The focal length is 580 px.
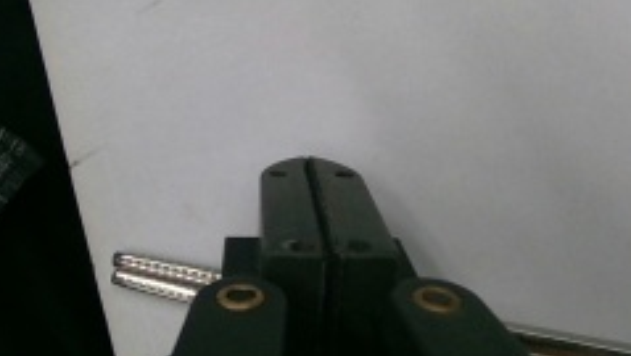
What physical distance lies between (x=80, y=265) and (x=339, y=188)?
150mm

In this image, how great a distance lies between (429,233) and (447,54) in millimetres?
40

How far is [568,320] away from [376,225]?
4.4 centimetres

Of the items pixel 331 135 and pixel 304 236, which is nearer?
pixel 304 236

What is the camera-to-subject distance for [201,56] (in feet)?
0.440

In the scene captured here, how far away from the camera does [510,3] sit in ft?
0.423

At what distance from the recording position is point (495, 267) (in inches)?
4.23

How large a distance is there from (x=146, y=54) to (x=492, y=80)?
3.13 inches

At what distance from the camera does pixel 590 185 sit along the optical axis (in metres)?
0.111

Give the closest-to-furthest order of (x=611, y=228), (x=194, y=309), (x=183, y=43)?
(x=194, y=309) < (x=611, y=228) < (x=183, y=43)

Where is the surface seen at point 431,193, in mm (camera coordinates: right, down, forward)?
(22, 3, 114)

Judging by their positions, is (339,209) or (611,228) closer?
(339,209)

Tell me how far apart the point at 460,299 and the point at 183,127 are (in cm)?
7.8

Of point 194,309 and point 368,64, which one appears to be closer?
point 194,309

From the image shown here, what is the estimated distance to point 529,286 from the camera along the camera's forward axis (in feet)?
0.346

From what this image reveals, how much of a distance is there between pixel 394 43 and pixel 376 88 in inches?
0.47

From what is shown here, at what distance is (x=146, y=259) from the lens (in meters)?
0.115

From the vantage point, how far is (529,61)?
123 mm

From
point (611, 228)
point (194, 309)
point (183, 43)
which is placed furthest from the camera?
point (183, 43)

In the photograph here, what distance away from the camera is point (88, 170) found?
12.6cm

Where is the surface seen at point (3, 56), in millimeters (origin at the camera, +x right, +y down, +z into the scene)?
(-133, -52, 230)

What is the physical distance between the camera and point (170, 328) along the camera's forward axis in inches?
3.84

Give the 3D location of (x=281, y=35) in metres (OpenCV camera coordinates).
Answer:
(-0.008, -0.033, 0.134)
